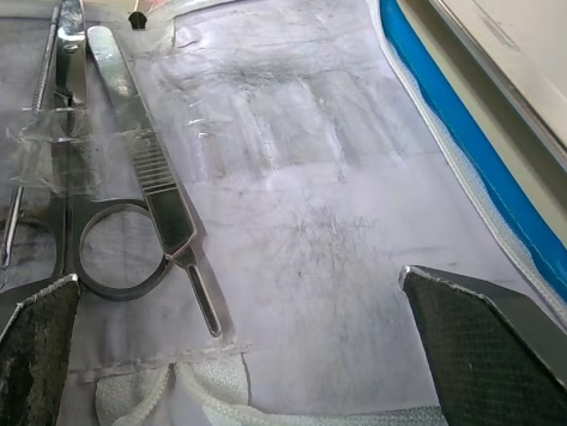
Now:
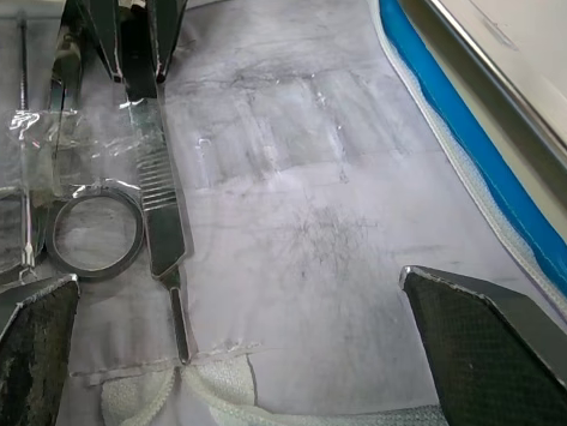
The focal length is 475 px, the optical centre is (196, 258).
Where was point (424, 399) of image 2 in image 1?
[419, 400]
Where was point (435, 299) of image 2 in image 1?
on the gripper
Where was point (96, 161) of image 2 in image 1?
[95, 157]
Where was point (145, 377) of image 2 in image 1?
[139, 375]
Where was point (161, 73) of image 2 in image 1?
moved
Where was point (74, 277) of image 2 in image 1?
on the gripper
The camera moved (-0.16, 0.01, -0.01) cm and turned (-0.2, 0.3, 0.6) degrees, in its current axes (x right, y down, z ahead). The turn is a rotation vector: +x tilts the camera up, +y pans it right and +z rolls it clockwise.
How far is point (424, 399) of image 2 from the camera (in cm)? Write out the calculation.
Match in image 1: (419, 400)
Lens distortion: small
With the camera's turn undone = (419, 400) rotated by (0.2, -0.3, -0.6) degrees = (417, 396)
Disparity in x = 417 − 424 = -7 px, too small to triangulate
Estimated depth ≈ 9.1 cm
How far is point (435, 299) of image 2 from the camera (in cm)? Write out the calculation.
Match in image 1: it moves with the camera, so can't triangulate
Estimated depth ≈ 8.5 cm
